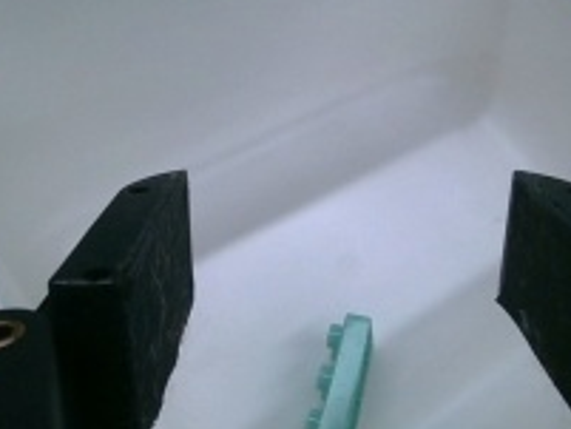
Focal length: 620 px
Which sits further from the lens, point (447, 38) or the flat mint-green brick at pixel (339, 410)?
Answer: Point (447, 38) is further away.
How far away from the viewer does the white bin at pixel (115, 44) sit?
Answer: 20.9 cm, roughly.
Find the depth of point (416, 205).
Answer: Its depth is about 29.7 cm.
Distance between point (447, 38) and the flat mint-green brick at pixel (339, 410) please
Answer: About 19.3 cm, straight-line.
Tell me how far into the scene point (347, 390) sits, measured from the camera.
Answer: Depth: 23.6 cm.
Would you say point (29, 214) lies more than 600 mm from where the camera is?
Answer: No
